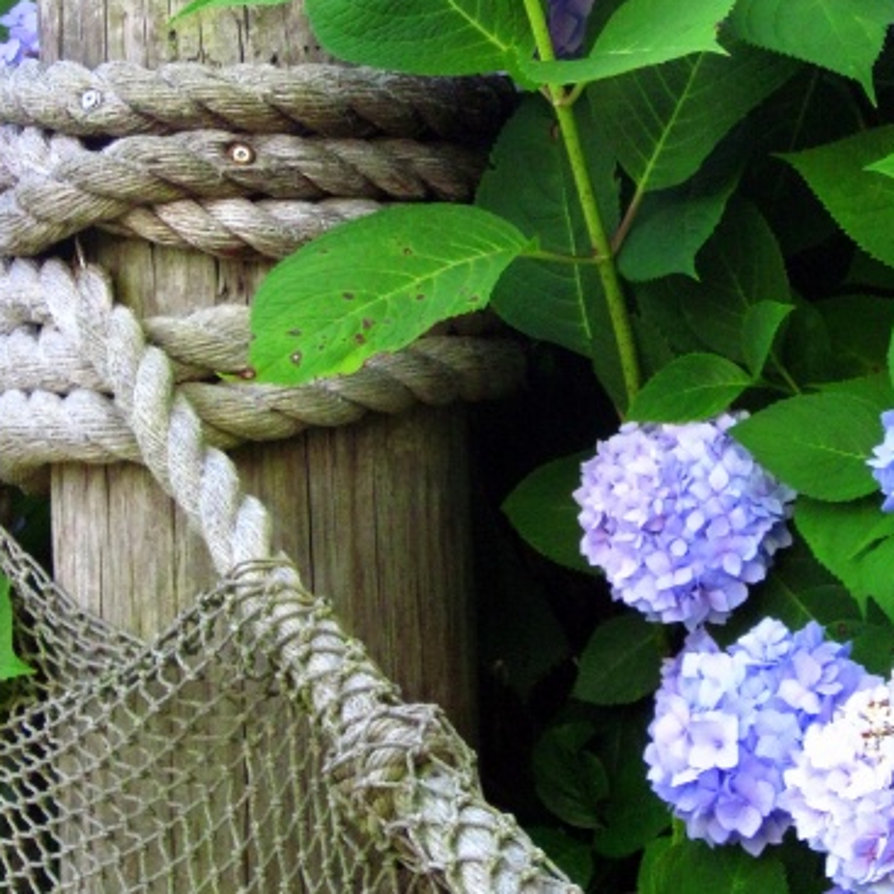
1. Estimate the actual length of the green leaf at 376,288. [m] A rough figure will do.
0.15 m.
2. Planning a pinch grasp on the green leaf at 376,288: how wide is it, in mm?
68 mm.
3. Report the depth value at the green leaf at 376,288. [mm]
1532 mm.
